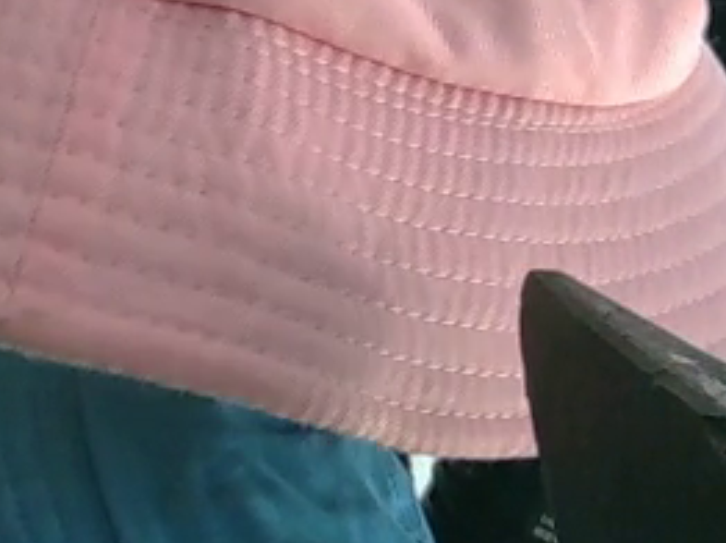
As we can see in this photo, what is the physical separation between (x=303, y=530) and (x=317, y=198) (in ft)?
0.383

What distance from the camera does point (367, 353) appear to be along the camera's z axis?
151 mm

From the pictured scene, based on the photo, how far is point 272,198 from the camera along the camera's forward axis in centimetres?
14.5

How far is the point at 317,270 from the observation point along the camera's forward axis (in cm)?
14.8

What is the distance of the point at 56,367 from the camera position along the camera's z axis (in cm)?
25.6

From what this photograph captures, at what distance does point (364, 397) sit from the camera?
15.0cm

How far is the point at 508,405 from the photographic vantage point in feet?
0.533

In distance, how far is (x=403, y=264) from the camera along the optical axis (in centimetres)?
15.6

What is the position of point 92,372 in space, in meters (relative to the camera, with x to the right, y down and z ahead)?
(-0.065, 0.024, 0.256)

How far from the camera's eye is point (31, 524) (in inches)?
8.64

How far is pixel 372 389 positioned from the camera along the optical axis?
5.93 inches

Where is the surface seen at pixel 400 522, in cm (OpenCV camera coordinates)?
(0.8, 5.9, 27.0)

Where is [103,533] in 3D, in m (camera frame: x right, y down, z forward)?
(-0.054, 0.054, 0.227)
